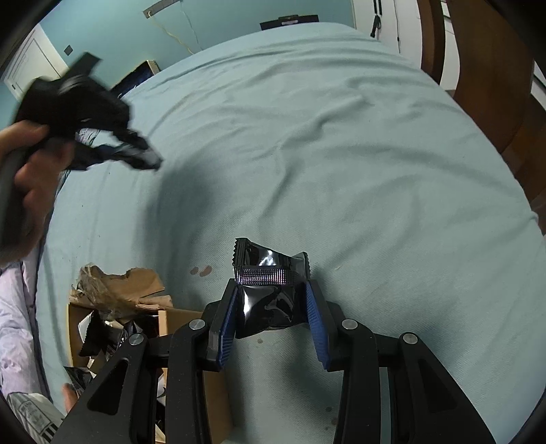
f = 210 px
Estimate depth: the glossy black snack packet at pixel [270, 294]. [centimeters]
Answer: 10.0 cm
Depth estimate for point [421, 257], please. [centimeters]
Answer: 14.8 cm
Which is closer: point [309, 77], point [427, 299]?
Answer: point [427, 299]
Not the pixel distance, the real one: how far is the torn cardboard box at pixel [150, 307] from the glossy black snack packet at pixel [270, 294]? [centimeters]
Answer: 8.7 cm
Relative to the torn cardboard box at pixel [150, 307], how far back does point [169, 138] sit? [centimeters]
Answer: 18.8 cm
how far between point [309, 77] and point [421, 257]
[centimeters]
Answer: 32.4 cm
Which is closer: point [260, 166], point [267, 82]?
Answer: point [260, 166]
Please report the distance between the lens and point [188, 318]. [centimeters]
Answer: 12.7 cm
